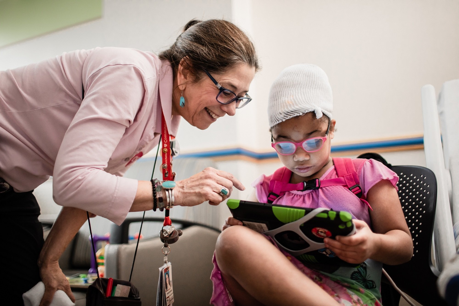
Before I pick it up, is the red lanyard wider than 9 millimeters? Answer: Yes.
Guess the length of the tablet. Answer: Approximately 246 millimeters.
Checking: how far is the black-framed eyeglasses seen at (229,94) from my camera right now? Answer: Approximately 953 millimeters.
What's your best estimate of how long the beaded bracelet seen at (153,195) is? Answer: Approximately 61 millimeters.
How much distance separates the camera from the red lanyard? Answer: Approximately 971 millimeters.
